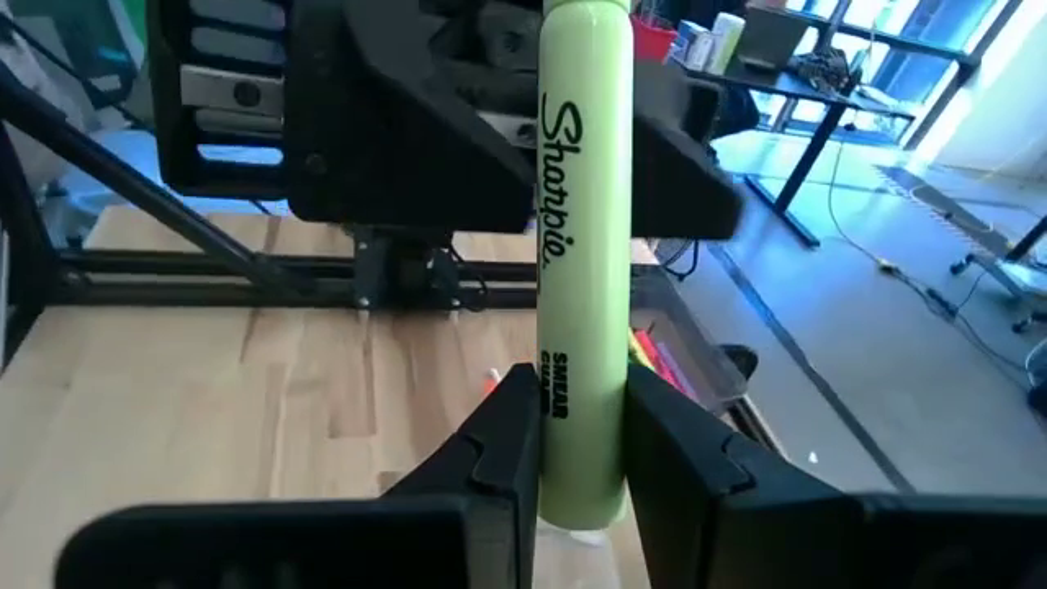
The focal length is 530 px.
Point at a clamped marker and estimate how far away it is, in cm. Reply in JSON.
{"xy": [584, 246], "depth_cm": 8.7}
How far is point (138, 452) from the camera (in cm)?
43.8
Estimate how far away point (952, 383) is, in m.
2.312
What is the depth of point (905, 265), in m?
3.093
